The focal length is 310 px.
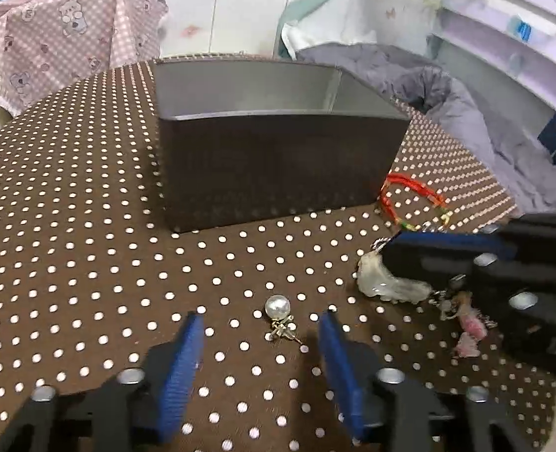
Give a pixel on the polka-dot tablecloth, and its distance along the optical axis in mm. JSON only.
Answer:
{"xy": [61, 233], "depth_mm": 142}

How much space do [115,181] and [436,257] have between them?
18.6cm

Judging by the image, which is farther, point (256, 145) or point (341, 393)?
point (256, 145)

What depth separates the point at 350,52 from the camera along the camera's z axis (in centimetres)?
134.4

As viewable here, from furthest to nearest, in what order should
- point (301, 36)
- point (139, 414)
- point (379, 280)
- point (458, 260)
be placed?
1. point (301, 36)
2. point (379, 280)
3. point (458, 260)
4. point (139, 414)

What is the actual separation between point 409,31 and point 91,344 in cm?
228.7

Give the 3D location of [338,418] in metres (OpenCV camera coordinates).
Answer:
(0.025, 0.077, 0.105)

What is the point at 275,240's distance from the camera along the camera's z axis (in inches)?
6.57

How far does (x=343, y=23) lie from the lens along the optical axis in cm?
153.1

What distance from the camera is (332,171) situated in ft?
0.55

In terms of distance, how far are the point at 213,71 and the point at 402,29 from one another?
2.08m

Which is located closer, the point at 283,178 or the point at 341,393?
the point at 341,393

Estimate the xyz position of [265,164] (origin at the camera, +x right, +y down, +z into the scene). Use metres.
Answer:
(-0.006, -0.030, 0.148)

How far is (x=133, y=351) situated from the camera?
109mm

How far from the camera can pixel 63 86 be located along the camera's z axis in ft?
2.38

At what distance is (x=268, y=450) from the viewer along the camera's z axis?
0.09 metres

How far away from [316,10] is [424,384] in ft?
6.10

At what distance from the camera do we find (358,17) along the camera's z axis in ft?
4.99

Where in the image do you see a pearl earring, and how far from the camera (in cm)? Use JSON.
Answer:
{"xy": [278, 316], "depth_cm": 12.9}
